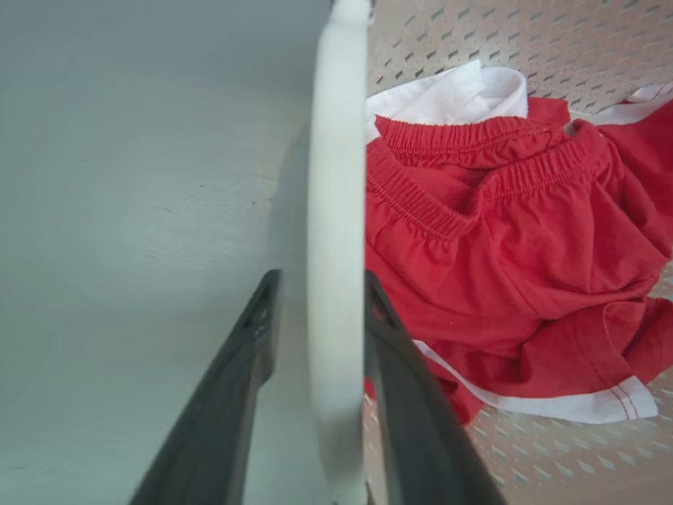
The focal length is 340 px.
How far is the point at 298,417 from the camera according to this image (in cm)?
23.4

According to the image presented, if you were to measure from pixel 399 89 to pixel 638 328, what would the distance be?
0.210 metres

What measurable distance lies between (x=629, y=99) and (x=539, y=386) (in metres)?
0.186

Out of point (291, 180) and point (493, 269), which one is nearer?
point (493, 269)

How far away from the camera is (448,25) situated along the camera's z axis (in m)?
0.159

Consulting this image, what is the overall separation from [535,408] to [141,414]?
245mm

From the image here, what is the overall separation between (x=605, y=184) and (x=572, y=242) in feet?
0.161

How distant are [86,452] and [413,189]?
0.263 m

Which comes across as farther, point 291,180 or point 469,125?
point 291,180

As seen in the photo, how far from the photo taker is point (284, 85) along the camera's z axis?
221mm

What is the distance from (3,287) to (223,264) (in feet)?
0.445

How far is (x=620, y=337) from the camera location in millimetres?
203

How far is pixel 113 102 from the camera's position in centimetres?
20.3

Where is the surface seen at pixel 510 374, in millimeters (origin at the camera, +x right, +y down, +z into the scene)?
(105, 74, 207)

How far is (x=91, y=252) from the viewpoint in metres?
0.203

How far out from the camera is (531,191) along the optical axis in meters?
0.186

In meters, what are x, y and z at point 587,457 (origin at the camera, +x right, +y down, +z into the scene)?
(0.129, 0.105, 0.171)

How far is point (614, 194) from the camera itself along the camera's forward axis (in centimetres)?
20.6

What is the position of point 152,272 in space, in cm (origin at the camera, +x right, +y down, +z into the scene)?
(-11.8, 1.3, 21.1)

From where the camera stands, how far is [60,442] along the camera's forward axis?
202mm
